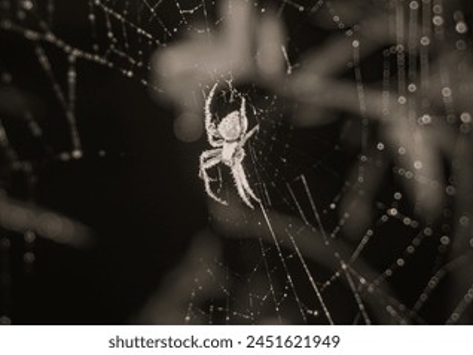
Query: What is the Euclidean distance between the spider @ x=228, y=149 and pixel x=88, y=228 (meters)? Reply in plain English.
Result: approx 0.042 m
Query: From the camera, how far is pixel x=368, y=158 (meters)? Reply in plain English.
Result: That's 0.324 m.
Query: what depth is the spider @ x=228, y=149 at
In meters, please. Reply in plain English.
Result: 0.308 m, roughly.
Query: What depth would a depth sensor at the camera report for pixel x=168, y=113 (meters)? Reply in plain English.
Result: About 0.311 m from the camera.
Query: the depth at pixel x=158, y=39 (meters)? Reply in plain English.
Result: About 0.301 m.
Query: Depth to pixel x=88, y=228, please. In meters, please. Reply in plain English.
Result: 0.317 m from the camera.
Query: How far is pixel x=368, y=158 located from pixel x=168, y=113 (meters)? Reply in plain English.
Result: Somewhere around 0.054 m.
